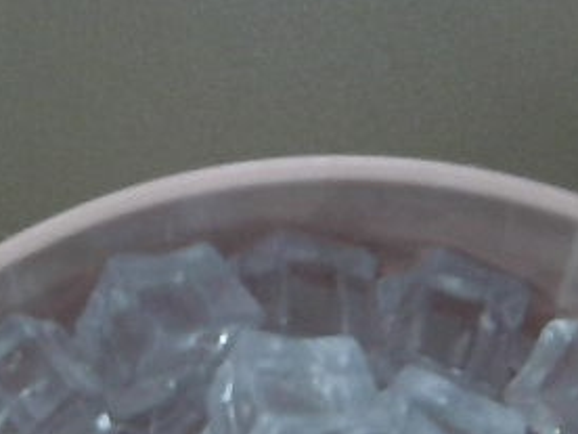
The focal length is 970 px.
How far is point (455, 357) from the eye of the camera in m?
0.18

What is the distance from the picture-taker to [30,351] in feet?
0.55

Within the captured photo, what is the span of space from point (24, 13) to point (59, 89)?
0.02 meters

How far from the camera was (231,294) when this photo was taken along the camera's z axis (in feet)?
0.57

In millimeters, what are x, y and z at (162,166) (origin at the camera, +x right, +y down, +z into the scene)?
(-31, -12, 235)

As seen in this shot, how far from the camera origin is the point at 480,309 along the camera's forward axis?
0.18 m

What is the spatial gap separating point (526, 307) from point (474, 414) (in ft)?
0.07

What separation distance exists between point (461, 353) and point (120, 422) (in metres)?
0.06

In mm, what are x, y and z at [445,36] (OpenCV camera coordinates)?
(37, -43, 237)

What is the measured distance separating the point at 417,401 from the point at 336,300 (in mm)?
23

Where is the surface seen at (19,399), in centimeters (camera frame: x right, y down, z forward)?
(-4.8, 3.3, 17.0)

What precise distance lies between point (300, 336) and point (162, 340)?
0.082 feet

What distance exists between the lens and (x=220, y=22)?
0.771 feet

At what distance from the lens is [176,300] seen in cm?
17.2

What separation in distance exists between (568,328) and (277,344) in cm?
5.1

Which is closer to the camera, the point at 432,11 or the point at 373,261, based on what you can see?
the point at 373,261

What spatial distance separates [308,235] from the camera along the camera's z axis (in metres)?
0.18

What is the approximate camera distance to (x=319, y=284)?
181 millimetres

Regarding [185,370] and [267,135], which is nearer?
[185,370]

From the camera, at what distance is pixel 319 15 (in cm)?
23.6
